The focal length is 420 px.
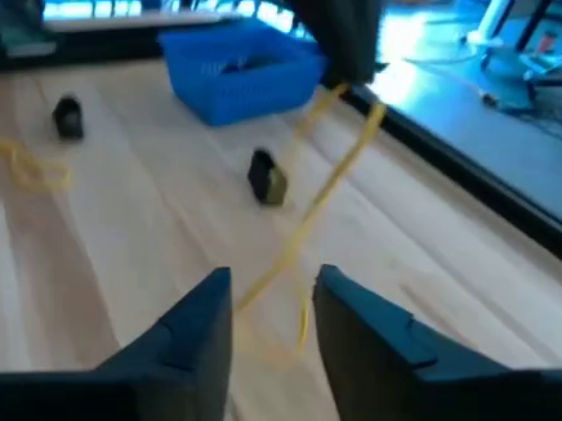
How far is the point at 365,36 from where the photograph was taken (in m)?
0.16

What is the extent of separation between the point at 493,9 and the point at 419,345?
13.791 feet

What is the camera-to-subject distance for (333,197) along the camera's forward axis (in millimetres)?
352

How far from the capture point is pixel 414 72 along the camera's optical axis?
3.02 meters

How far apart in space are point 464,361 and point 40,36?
0.53 m

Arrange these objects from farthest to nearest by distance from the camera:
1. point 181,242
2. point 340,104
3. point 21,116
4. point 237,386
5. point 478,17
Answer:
point 478,17 > point 340,104 > point 21,116 > point 181,242 > point 237,386

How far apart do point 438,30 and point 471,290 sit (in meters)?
4.08

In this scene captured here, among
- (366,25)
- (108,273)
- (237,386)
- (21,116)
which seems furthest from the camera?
(21,116)

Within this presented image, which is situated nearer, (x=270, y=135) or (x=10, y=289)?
(x=10, y=289)

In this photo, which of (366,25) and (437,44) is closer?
(366,25)

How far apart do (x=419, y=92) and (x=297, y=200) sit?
2670 millimetres

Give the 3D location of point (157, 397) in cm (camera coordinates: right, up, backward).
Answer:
(-1.1, -1.6, -3.5)

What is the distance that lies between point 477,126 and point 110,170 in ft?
8.33

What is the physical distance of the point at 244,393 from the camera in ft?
0.70

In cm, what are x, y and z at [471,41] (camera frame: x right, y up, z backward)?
(152.4, 136.7, -354.9)

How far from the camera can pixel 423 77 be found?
9.713ft

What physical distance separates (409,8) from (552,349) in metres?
4.60

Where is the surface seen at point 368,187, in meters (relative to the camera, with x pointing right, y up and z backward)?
(0.074, 0.020, -0.372)

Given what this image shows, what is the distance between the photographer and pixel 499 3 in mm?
3511

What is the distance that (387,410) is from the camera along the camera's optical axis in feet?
0.22

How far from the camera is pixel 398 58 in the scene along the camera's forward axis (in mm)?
3184

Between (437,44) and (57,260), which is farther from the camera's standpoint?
(437,44)

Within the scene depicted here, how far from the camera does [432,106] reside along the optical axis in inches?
103.59
